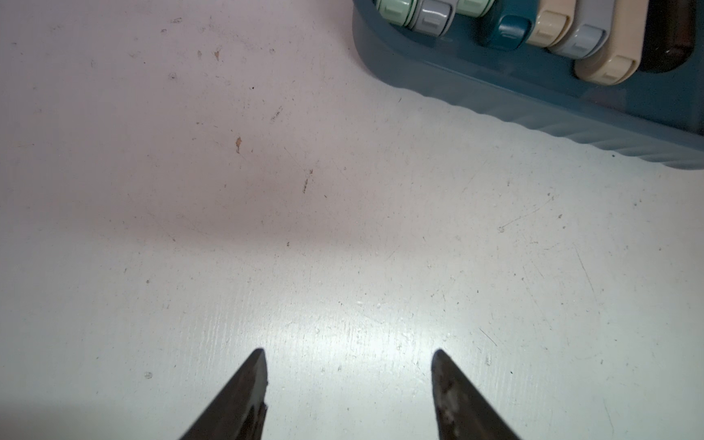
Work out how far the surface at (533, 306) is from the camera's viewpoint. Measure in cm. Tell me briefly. 23.4 cm or so.
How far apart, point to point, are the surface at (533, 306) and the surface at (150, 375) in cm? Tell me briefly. About 29.9 cm.
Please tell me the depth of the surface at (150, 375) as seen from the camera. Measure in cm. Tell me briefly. Roughly 19.1 cm.
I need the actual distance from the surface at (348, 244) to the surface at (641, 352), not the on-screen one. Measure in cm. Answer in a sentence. They're about 27.7 cm apart.
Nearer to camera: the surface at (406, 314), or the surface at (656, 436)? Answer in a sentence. The surface at (406, 314) is nearer.
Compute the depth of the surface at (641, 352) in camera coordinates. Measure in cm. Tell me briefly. 25.0 cm from the camera.
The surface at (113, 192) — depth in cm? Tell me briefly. Looks like 18.6 cm.
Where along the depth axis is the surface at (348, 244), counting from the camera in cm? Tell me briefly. Approximately 21.1 cm.
